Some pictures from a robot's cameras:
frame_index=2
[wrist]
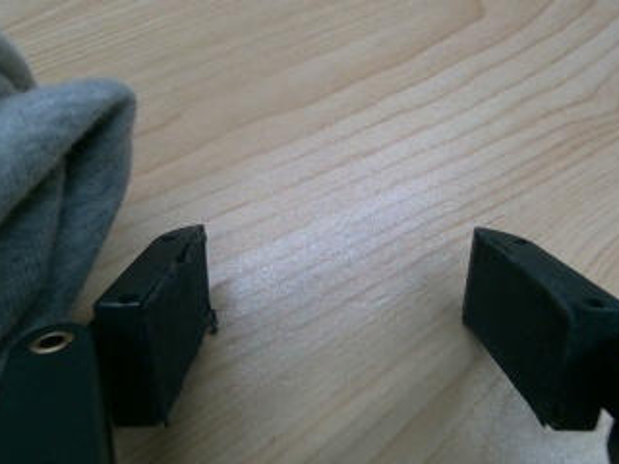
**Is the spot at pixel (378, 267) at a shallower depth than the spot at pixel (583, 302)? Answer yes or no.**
No.

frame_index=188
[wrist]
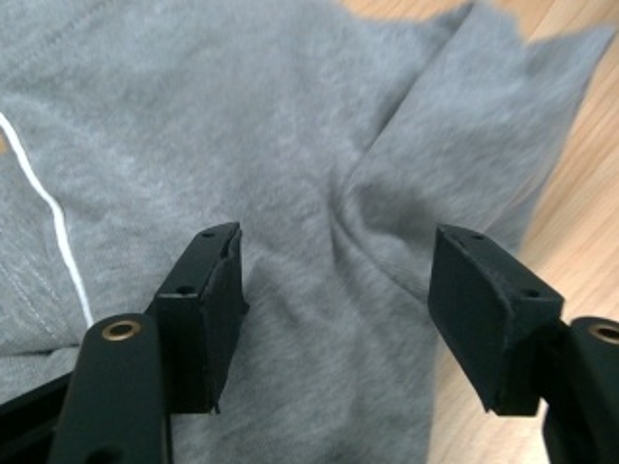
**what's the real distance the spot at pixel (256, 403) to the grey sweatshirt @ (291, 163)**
9.1 centimeters.

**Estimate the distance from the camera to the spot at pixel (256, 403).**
12.3 centimeters.

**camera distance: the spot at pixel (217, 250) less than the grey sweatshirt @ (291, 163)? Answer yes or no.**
Yes.

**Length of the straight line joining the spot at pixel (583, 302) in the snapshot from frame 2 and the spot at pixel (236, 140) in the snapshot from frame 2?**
10.3 centimeters.

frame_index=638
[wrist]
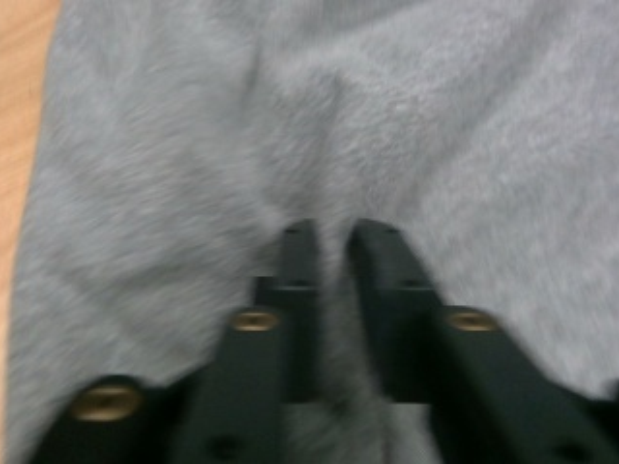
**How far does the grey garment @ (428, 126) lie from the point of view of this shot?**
12.1 centimeters.

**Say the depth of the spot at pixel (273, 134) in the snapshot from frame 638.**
11.7 centimeters.

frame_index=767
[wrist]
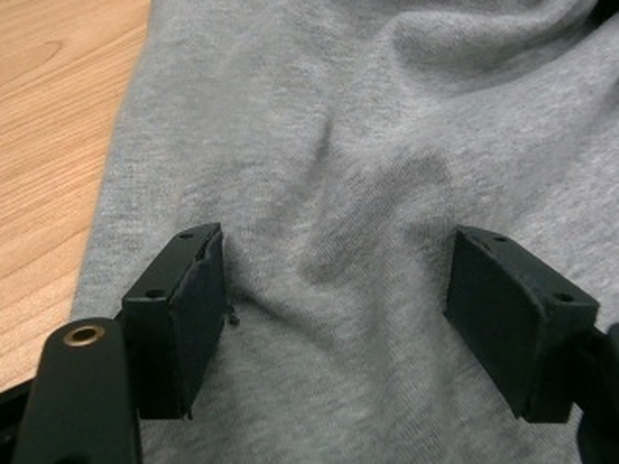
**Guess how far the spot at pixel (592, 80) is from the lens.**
11.1 centimeters.

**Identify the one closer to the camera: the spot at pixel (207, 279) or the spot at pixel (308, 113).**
The spot at pixel (207, 279).

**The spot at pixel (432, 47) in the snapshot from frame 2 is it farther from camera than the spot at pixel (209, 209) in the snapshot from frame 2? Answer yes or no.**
Yes.

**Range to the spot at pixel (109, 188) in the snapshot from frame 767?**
10.5 centimeters.

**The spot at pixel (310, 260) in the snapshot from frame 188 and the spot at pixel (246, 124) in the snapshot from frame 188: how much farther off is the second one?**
2.5 centimeters.

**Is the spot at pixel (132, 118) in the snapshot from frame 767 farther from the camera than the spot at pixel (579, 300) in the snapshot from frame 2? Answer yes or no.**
Yes.

